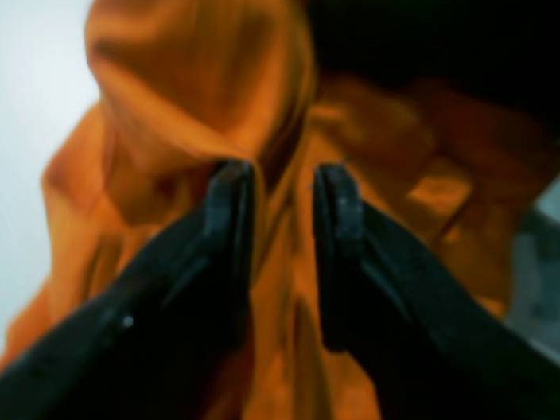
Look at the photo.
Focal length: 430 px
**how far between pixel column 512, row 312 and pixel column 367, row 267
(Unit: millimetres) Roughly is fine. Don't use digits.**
one hundred thirty-four millimetres

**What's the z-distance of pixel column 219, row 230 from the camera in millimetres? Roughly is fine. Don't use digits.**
eighty-six millimetres

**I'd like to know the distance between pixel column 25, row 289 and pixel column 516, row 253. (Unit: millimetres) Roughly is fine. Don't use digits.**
one hundred eighty-eight millimetres

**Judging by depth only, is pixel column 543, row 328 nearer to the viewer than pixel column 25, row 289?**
no

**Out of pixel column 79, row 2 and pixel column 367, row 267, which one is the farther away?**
pixel column 79, row 2

